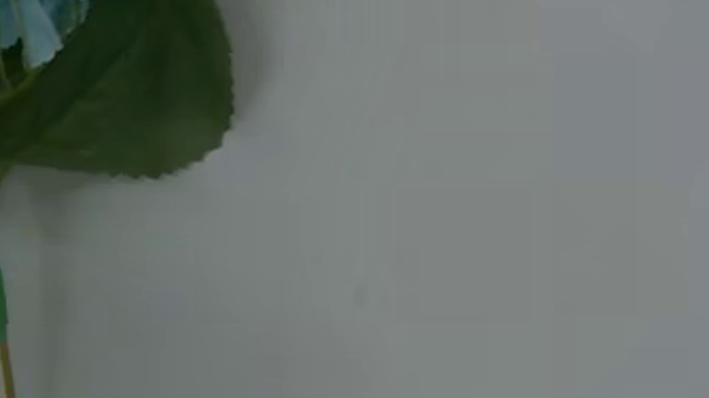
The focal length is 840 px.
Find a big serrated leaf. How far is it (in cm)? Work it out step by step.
Location: (149, 73)
Endpoints: (83, 26), (232, 111)
Size in the image = √((232 − 83)² + (111 − 26)²) = 172 px
True size ≈ 5.1 cm
Distance = focal length × true size ÷ size in the image = 840 × 5.1 ÷ 172 = 24.9 cm
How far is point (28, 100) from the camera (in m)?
0.240
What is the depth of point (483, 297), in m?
0.247
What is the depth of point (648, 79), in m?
0.223
